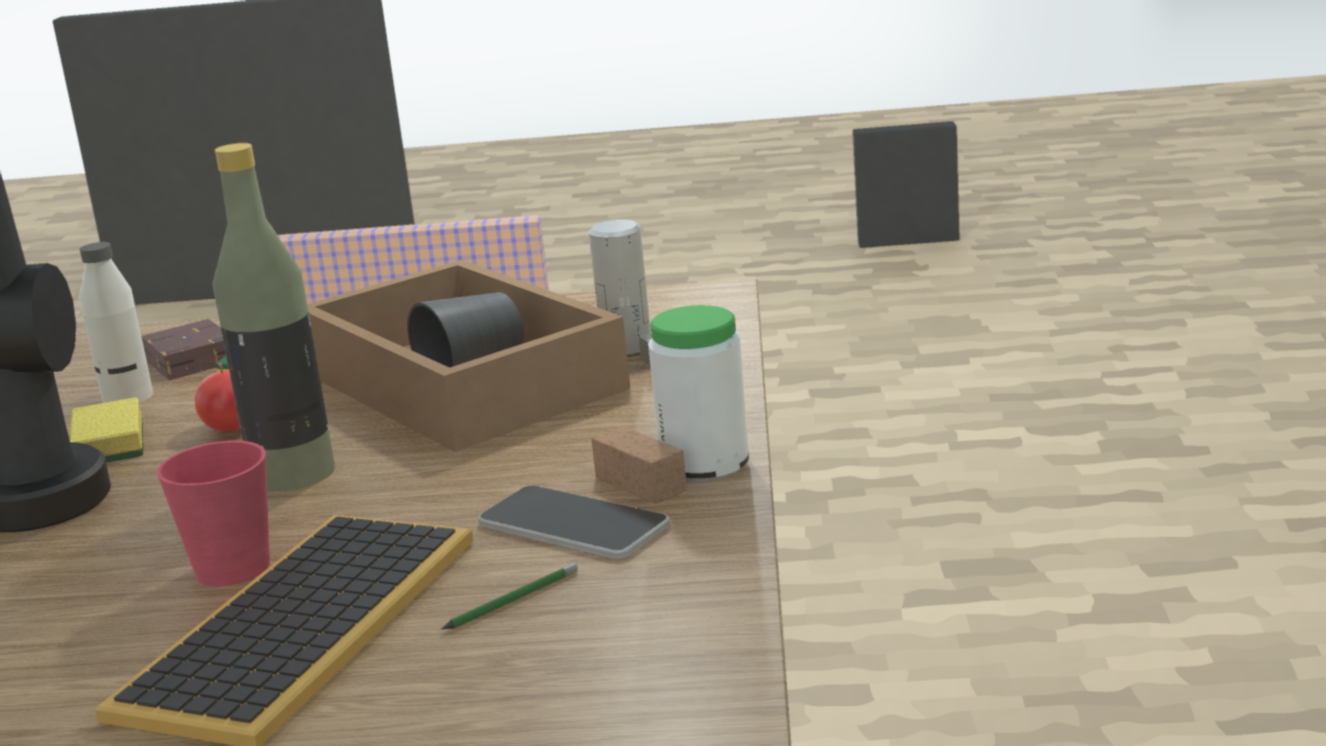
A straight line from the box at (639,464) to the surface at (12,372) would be 0.54 meters long.
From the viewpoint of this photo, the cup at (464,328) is 1.63 meters away.
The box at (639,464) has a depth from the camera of 1.38 meters.
